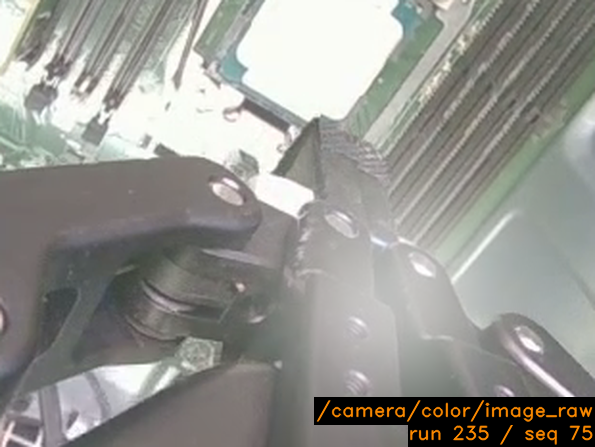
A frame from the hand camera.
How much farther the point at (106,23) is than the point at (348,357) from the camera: 156 mm.
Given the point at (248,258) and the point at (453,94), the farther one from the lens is the point at (453,94).
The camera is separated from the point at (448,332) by 117 mm.
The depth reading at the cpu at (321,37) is 246 mm.
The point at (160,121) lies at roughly 265 mm from the camera.
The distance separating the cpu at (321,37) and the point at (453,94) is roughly 51 mm.
